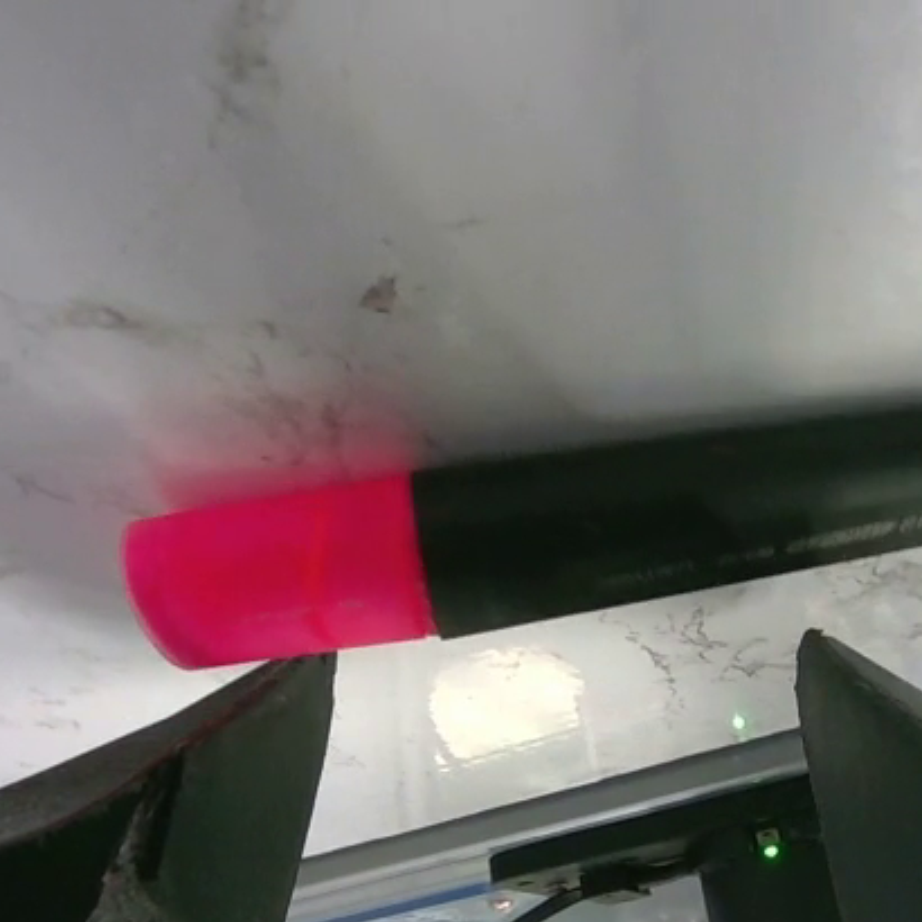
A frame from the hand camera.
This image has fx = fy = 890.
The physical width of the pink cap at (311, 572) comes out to 0.020 meters.
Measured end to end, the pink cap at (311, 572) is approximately 0.035 meters.
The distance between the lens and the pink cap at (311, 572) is 0.103 meters.
